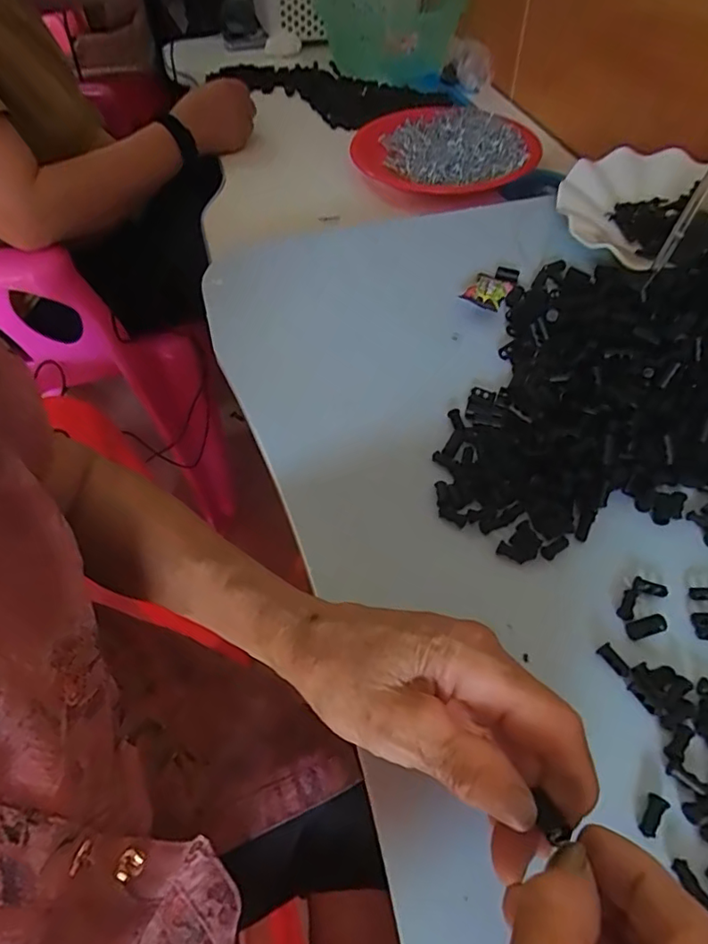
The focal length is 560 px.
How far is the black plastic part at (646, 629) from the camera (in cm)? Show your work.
Endpoints: (626, 633), (665, 620)
Actual span ≈ 2.1 cm
Span in the image = √((665 − 626)² + (633 − 620)²) = 41 px
Distance = focal length × actual span / span in the image = 560 × 2.1 / 41 = 28.7 cm
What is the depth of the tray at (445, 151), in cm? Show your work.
Endpoints: (349, 150), (542, 150)
Actual span ≈ 24.9 cm
Span in the image = 542 − 349 = 193 px
Distance = focal length × actual span / span in the image = 560 × 24.9 / 193 = 72.2 cm
